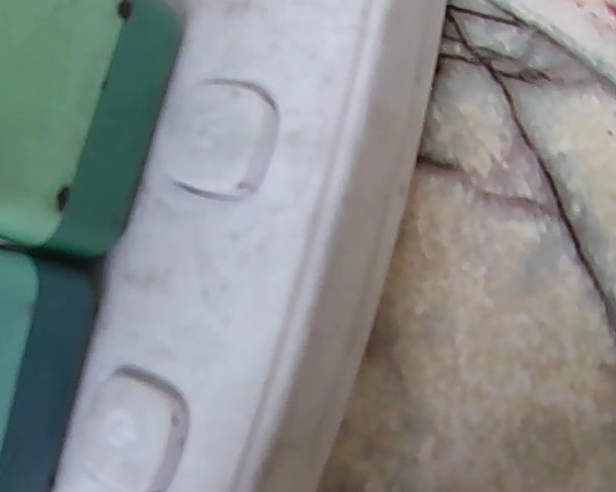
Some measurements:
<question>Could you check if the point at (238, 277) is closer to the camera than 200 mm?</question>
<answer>Yes</answer>
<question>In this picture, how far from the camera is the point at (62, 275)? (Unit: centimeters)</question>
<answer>Approximately 8.7 cm.</answer>
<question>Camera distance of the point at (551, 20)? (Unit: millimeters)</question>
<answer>107 mm.</answer>
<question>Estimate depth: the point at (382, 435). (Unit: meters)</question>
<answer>The camera is 0.104 m from the point at (382, 435).</answer>
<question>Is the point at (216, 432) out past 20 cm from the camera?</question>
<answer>No</answer>
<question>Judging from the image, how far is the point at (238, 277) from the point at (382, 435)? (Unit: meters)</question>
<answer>Close to 0.038 m.</answer>
